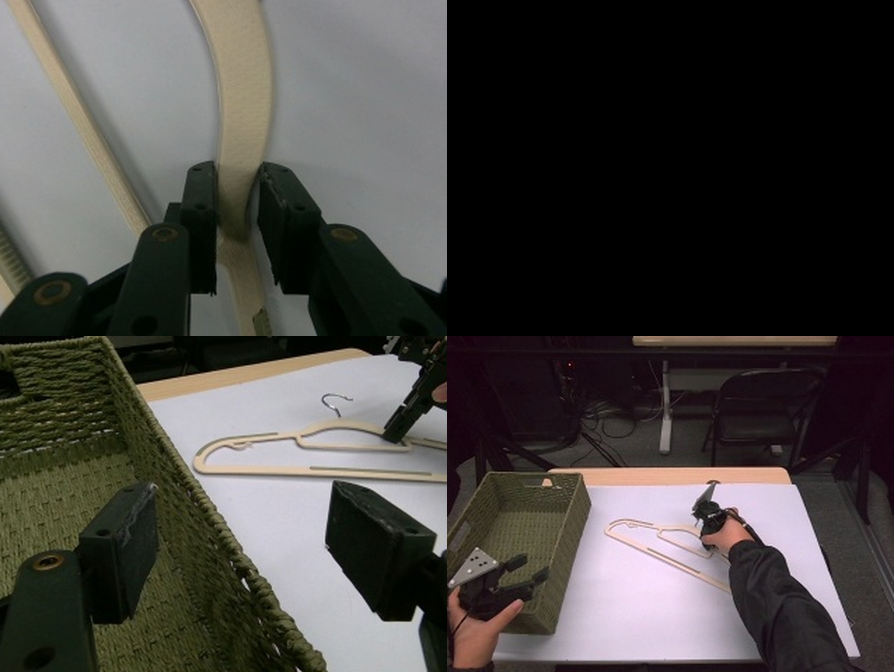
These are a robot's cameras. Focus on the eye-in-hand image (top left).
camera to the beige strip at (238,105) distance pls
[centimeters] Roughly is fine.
9 centimeters
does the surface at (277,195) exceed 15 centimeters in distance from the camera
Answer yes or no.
No
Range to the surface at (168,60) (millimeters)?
100 millimeters
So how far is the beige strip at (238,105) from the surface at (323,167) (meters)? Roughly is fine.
0.04 meters
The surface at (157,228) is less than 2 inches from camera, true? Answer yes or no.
No
